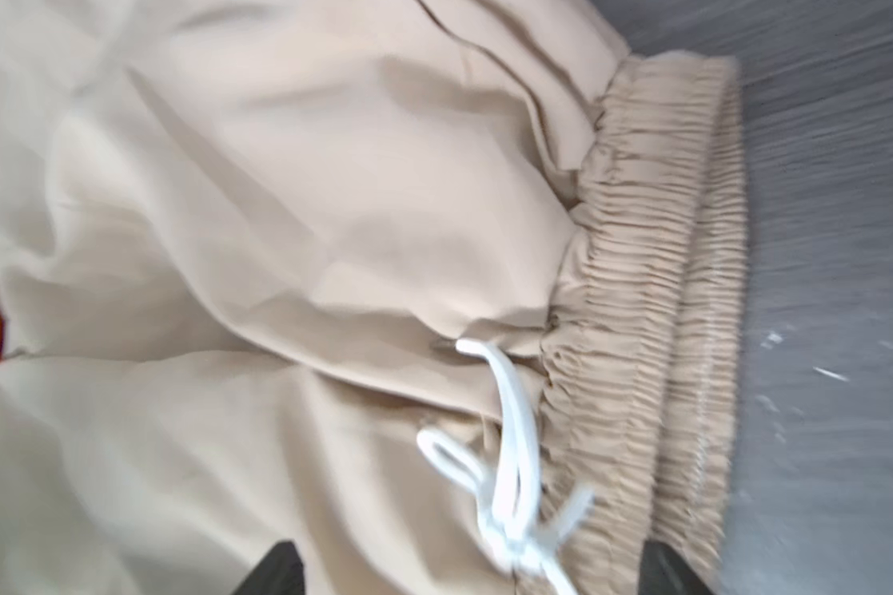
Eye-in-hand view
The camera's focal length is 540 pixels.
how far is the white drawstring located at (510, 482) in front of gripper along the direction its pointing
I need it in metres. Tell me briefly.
That'd be 0.055 metres.
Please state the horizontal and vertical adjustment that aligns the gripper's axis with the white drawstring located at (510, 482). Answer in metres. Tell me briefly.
It's 0.013 metres to the right and 0.041 metres down.
